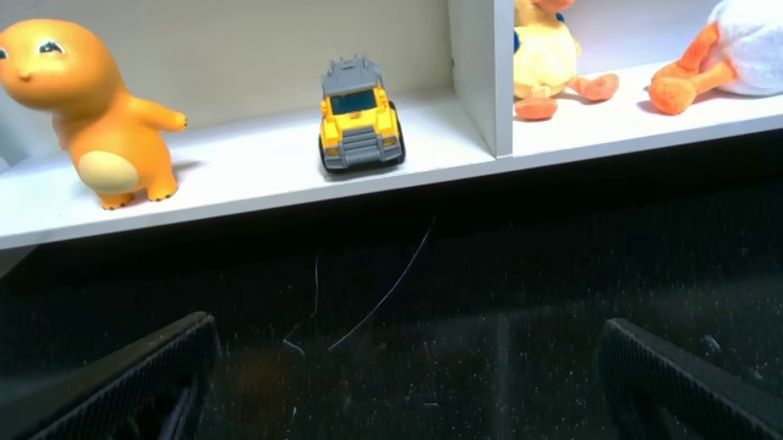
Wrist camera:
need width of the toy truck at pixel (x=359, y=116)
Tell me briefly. Somewhere near 5.6 cm.
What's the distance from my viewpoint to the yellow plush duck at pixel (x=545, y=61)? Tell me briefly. 32.5 cm from the camera.
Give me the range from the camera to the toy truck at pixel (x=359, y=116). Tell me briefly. The camera is 28.6 cm from the toy truck at pixel (x=359, y=116).
